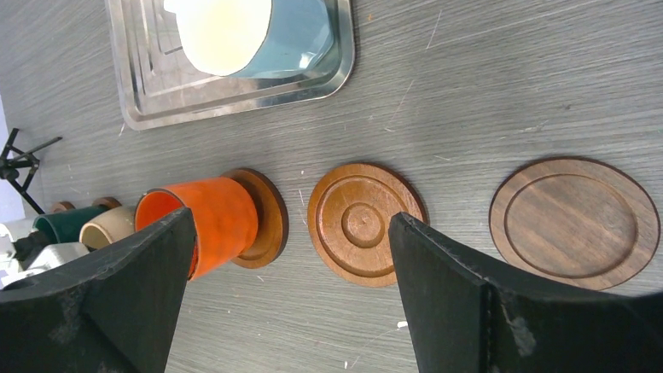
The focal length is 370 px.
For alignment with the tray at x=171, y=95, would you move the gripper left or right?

left

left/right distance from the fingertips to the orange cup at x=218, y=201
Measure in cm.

left: 6.9 centimeters

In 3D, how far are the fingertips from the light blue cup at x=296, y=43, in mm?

154 millimeters

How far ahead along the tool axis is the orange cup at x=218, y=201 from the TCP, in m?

0.114 meters

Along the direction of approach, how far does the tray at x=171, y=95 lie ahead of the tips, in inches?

11.0 inches

